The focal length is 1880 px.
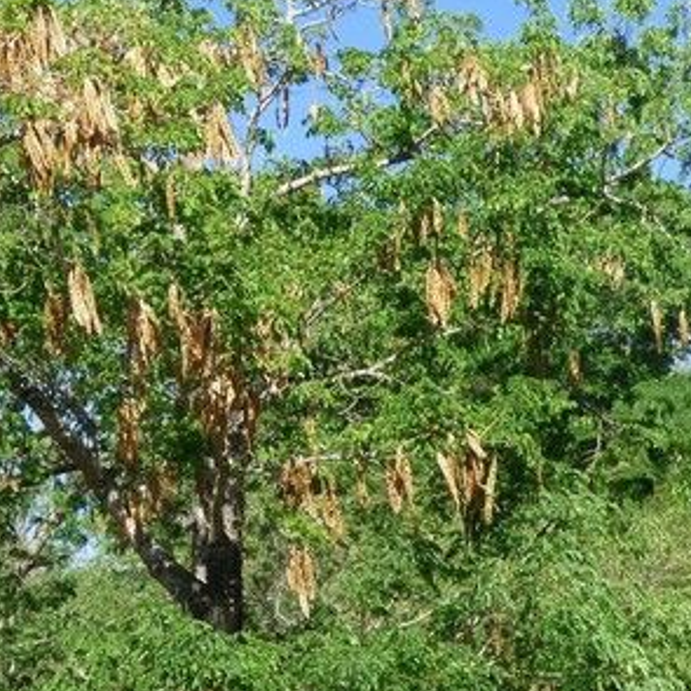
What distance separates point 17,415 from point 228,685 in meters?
2.73

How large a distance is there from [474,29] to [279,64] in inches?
55.8

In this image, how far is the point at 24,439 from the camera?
1280 centimetres

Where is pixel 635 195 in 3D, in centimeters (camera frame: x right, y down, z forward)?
(230, -118, 1515)

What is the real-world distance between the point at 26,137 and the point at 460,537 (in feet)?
13.4

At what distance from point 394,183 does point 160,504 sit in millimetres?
2640

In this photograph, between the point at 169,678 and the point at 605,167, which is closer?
the point at 169,678

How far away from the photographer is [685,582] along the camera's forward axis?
2457 cm

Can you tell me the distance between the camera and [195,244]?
36.0 feet

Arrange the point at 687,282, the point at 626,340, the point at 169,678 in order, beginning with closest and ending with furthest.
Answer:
the point at 169,678 < the point at 687,282 < the point at 626,340

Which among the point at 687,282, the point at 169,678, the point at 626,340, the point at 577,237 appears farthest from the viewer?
the point at 626,340

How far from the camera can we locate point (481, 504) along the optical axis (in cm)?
1249

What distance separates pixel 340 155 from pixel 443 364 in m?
1.73

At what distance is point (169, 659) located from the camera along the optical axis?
33.6 ft

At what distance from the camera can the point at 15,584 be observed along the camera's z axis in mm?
15079

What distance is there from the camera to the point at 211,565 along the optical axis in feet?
41.4

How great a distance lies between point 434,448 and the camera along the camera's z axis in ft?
37.4

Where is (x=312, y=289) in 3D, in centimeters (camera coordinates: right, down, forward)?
(-20, -35, 1168)

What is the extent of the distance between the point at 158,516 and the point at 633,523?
7266 millimetres

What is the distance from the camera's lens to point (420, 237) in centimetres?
1198

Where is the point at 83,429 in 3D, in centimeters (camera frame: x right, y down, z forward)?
(-176, 56, 1251)
